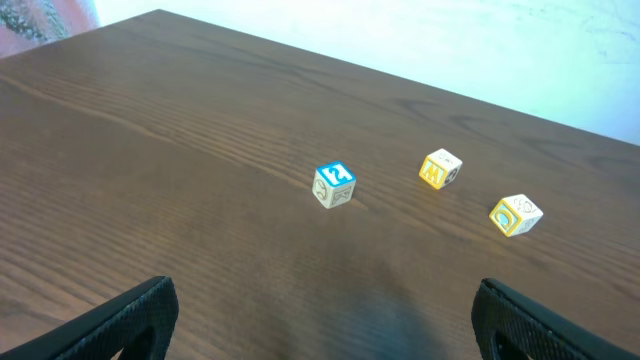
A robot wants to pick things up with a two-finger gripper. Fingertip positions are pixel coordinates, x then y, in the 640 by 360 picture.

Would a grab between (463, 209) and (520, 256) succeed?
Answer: No

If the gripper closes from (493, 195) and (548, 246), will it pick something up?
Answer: Yes

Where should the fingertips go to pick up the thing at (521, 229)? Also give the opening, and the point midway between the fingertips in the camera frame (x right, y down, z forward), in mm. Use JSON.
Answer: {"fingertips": [[484, 198], [541, 247]], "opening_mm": 72, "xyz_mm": [195, 42, 335]}

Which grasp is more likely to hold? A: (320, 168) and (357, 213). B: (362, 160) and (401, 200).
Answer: A

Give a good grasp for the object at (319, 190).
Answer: [[305, 197], [356, 186]]

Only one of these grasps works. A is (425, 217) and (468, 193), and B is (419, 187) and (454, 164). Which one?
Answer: B

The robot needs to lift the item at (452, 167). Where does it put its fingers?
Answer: [[411, 161], [464, 186]]

